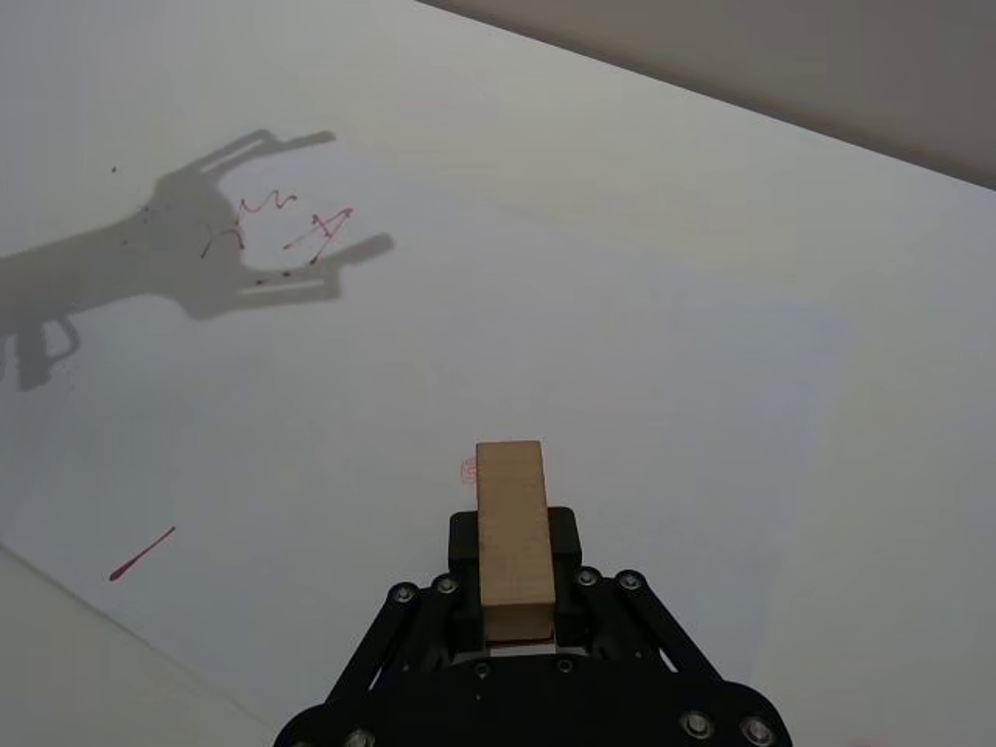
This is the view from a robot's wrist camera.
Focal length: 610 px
distance the stamp at (514, 531) and the short red dash at (140, 553)
Report lengths in centimeters. Reply in plain English.
Answer:
Somewhere around 11.3 centimeters.
What's the depth of the stamp in this frame, in centimeters? Reply in plain English.
Answer:
Estimated at 15.3 centimeters.
Give your best guess for how wide the stamp is. Report lengths in centimeters. Reply in plain English.
Answer:
Around 1.8 centimeters, I'd say.
How long does the stamp measure from end to end, in centimeters? Reply in plain English.
Answer:
Looks like 5.1 centimeters.
